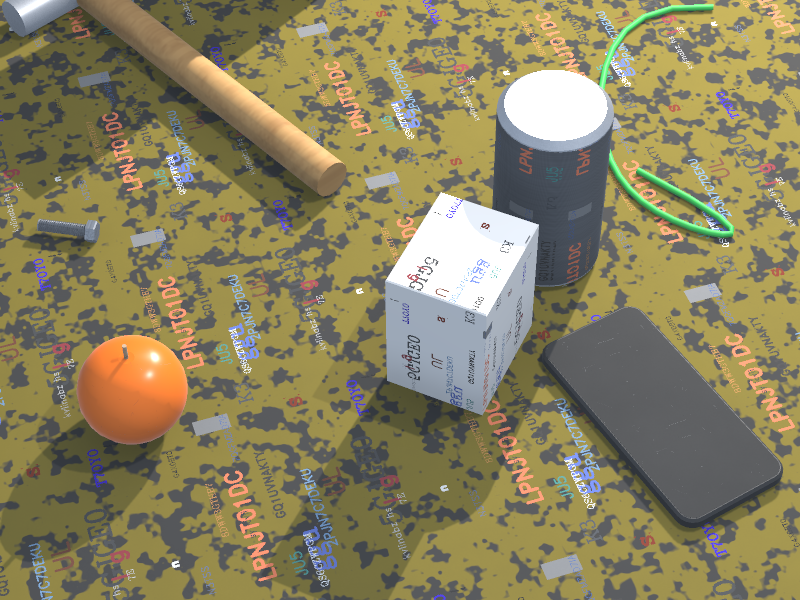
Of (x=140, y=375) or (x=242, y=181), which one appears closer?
(x=140, y=375)

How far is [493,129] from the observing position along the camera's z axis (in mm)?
1212

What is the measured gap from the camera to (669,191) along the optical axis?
1173 mm

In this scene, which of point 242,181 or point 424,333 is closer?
point 424,333

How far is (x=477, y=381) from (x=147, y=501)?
19.4 cm

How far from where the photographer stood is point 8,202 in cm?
117.2

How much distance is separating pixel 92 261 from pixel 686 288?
0.361 metres

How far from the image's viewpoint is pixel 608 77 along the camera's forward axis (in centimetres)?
124.4

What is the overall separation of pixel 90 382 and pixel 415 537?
0.196 metres

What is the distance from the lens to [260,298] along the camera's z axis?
1118 mm

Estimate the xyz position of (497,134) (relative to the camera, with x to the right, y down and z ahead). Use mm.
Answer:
(55, -94, 1059)

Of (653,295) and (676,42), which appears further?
(676,42)

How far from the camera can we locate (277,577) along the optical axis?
99.0 cm

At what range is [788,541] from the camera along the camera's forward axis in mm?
1003

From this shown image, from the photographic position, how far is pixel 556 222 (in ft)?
3.527

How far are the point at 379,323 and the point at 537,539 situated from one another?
175 mm

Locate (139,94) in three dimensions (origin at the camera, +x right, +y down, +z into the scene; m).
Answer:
(-0.173, -0.136, 1.236)

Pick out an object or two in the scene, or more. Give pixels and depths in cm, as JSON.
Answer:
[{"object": "can", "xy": [555, 167], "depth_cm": 104.1}, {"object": "bolt", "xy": [71, 228], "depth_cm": 114.5}]
